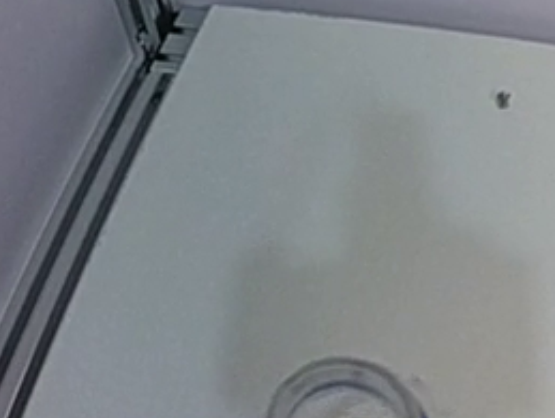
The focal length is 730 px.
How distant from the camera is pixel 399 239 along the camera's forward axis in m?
0.400

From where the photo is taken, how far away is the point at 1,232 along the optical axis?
17.38 inches

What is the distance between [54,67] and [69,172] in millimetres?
76

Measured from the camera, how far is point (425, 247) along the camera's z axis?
39.5 centimetres

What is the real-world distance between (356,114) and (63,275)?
207 mm

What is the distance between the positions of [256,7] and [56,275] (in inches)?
9.71

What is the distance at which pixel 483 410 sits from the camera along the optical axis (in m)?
0.340

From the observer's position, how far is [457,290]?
14.87 inches

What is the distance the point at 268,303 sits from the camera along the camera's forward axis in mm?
389

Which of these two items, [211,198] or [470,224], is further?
[211,198]

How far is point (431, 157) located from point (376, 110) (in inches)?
1.99

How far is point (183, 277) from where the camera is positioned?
1.323ft

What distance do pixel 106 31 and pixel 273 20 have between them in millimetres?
126

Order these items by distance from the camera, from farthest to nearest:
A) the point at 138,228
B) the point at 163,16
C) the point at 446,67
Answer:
1. the point at 163,16
2. the point at 446,67
3. the point at 138,228

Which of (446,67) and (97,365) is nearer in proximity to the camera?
(97,365)

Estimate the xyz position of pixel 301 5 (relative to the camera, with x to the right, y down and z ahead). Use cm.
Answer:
(1.7, -15.0, 52.4)

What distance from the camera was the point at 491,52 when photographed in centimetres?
47.0

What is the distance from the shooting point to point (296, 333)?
0.376m

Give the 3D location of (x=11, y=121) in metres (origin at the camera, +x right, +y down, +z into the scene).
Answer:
(-0.167, -0.052, 0.434)

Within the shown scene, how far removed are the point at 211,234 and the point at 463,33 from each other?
226 mm

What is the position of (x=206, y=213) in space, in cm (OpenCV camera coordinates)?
(-4.1, 0.3, 42.5)

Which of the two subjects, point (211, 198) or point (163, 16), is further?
point (163, 16)

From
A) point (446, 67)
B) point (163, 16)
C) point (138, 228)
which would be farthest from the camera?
point (163, 16)
